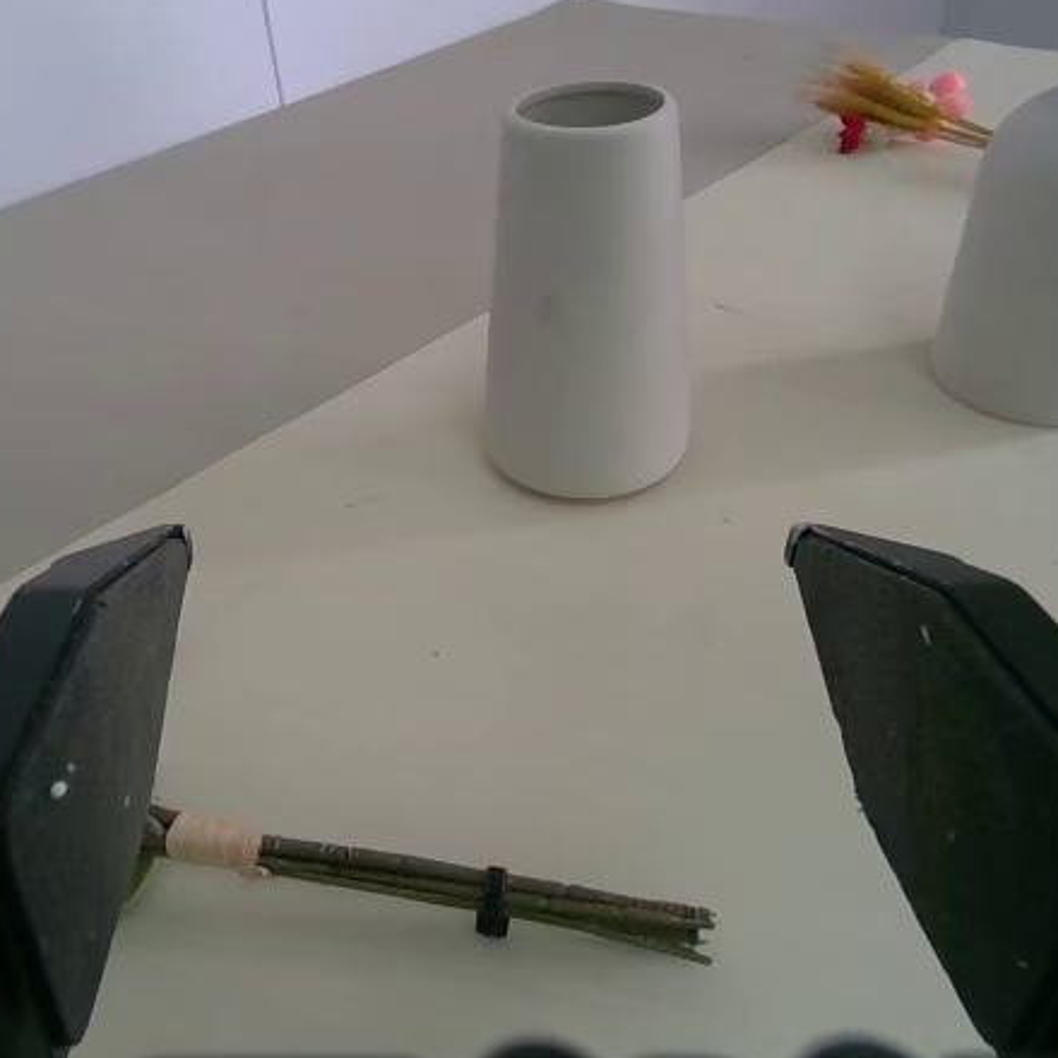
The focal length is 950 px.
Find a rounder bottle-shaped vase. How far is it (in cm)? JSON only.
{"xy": [585, 333], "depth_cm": 31.5}
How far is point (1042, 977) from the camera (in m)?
0.066
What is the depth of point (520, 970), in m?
0.224
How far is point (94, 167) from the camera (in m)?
0.720
